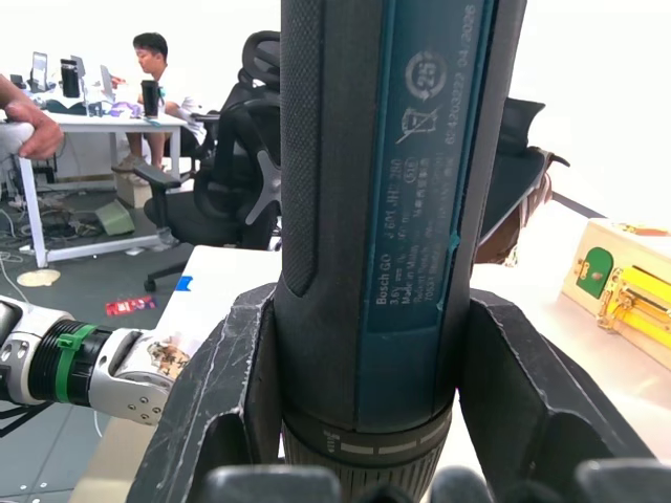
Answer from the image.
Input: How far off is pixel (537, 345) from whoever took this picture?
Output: Around 6.5 centimetres.
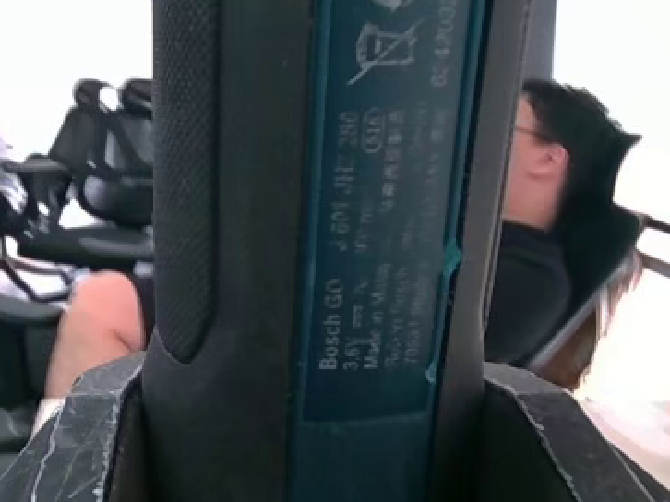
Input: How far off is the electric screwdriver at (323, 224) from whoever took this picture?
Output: Around 6.3 centimetres.
